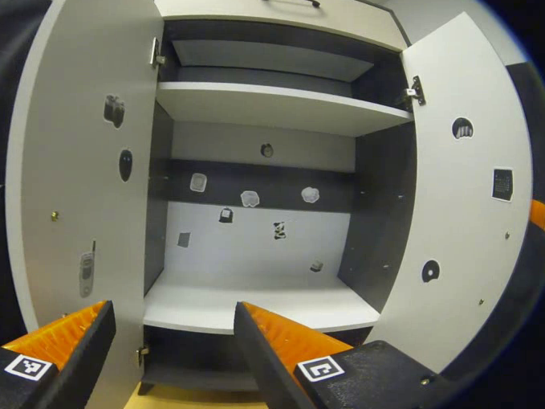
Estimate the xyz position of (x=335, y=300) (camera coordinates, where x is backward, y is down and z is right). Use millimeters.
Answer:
(-552, 243, 163)

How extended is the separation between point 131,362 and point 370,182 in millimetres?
637

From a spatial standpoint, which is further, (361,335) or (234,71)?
(234,71)

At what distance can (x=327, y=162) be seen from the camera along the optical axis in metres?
0.667

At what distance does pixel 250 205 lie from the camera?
638 mm

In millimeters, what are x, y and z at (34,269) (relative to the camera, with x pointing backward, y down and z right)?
(-98, 48, -133)

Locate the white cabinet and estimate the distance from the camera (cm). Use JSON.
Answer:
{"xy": [263, 166], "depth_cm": 63.2}

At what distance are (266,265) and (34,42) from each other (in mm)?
678

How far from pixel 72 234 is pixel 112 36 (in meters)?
0.210

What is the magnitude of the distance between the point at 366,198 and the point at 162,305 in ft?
1.730

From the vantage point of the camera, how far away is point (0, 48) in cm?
23.6

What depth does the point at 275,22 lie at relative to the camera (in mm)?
349

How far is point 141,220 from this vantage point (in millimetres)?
323

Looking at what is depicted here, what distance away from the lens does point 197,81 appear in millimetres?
560

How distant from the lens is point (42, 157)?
0.330 feet

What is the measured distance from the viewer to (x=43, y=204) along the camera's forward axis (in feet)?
0.350

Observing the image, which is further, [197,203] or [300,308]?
[197,203]

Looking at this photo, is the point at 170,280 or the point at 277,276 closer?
the point at 170,280
